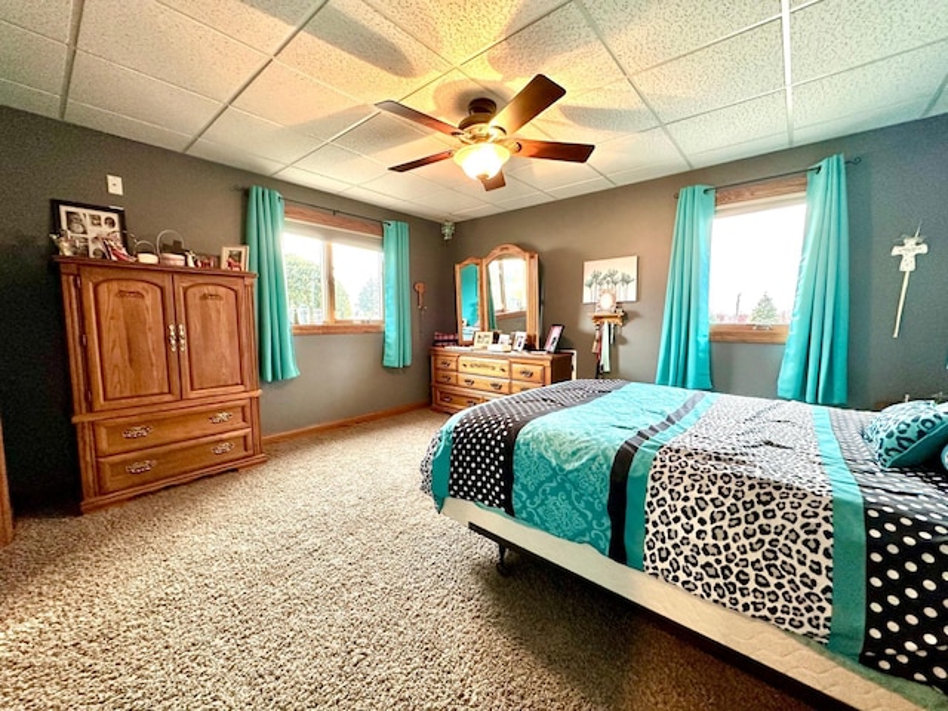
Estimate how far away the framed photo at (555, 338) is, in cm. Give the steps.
Opposite edges: (558, 324), (548, 352)
Real size ≈ 33.3 cm
Apparent size = √((558 − 548)² + (352 − 324)²) = 30 px
Focal length ≈ 360 px
Depth = focal length × real size ÷ apparent size = 360 × 33.3 ÷ 30 = 399.6 cm
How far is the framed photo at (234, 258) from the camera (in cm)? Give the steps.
Opposite edges: (219, 258), (249, 258)
Real size ≈ 25.2 cm
Apparent size = 249 − 219 = 30 px
Depth = focal length × real size ÷ apparent size = 360 × 25.2 ÷ 30 = 302.4 cm
